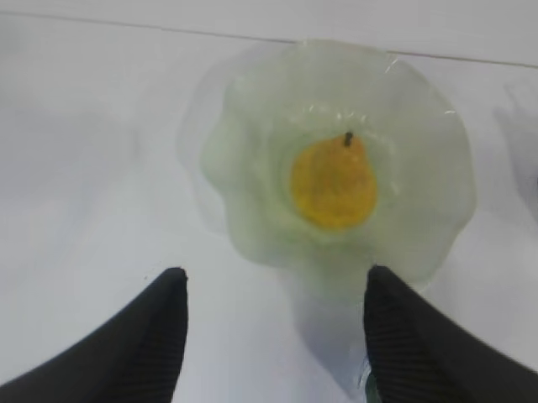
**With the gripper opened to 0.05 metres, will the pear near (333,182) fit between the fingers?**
No.

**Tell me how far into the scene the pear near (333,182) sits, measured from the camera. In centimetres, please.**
Around 29.6 centimetres.

